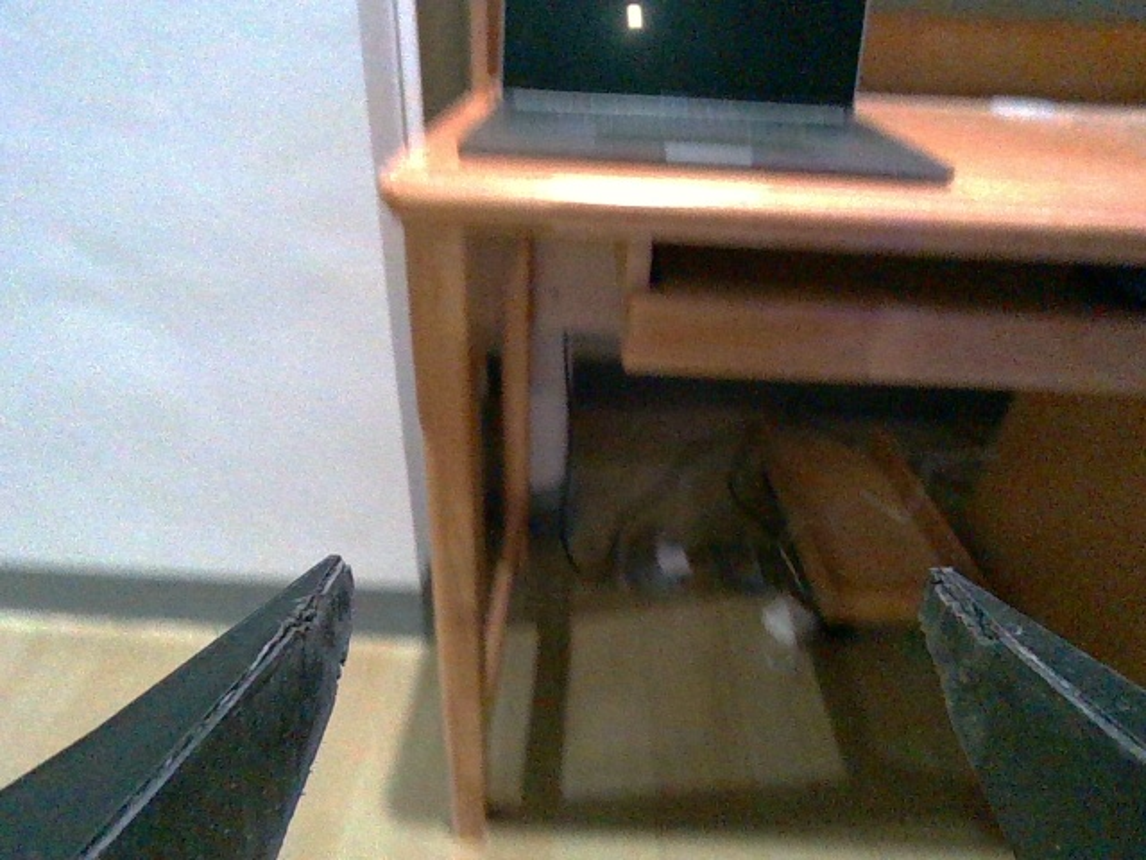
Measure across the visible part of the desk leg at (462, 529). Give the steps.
Actual span ≈ 3.9 cm
Endpoints: (433, 531), (483, 528)
Span in pixels = √((483 - 433)² + (531 - 528)²) = 50 px
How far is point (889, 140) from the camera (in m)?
0.484
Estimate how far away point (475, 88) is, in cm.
66.7
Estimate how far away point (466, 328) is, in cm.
45.2
